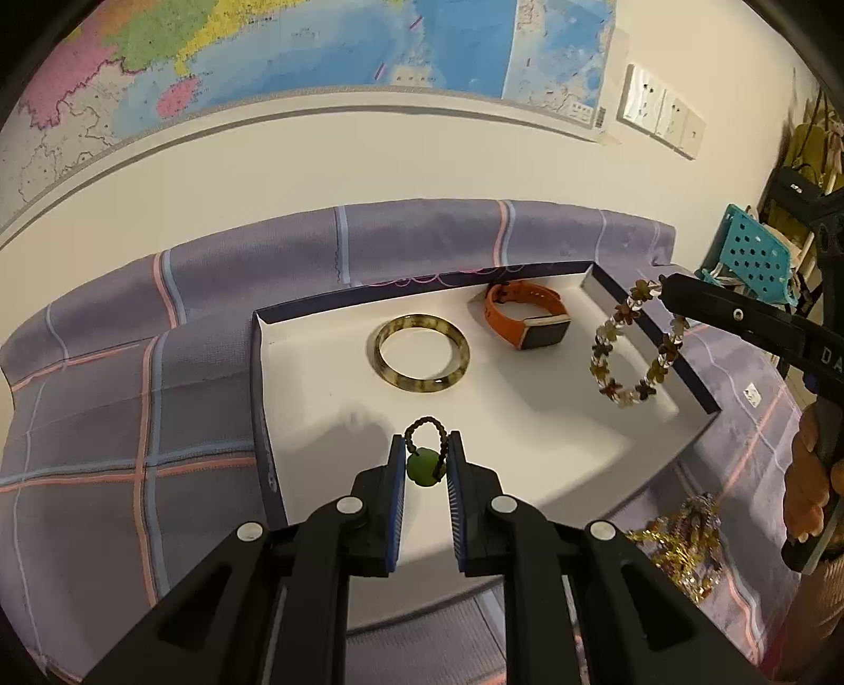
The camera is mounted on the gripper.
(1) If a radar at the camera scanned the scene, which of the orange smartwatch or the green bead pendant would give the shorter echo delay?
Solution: the green bead pendant
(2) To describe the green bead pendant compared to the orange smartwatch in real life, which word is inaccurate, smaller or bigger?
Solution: bigger
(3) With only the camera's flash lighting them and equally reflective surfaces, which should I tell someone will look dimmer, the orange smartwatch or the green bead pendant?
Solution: the orange smartwatch
